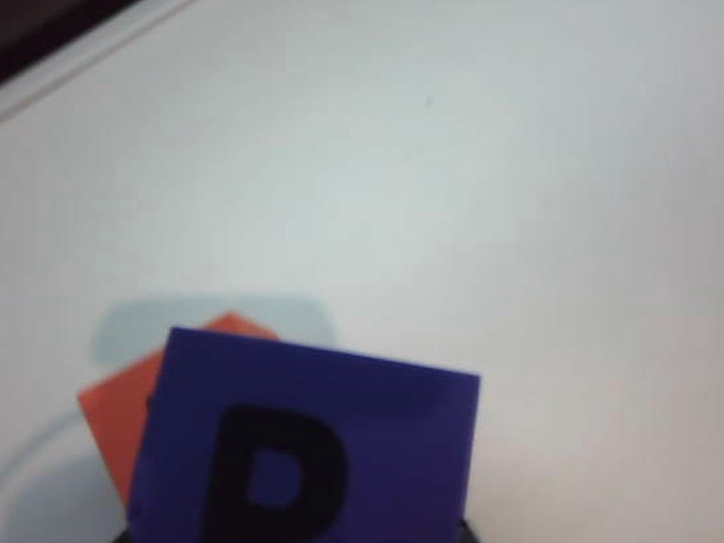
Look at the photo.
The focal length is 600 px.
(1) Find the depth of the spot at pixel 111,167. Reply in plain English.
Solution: From the viewpoint of this photo, the spot at pixel 111,167 is 24.0 centimeters away.
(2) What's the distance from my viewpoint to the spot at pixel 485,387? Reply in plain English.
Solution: From where the picture was taken, the spot at pixel 485,387 is about 20.5 centimeters away.
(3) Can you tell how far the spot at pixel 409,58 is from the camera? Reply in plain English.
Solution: The distance between the lens and the spot at pixel 409,58 is 23.7 centimeters.
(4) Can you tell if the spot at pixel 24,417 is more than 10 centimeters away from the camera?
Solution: yes
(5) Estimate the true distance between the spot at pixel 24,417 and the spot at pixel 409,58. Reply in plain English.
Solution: As the crow flies, the spot at pixel 24,417 to the spot at pixel 409,58 is 19.7 centimeters.
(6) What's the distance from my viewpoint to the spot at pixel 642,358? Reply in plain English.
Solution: The distance between the lens and the spot at pixel 642,358 is 20.2 centimeters.
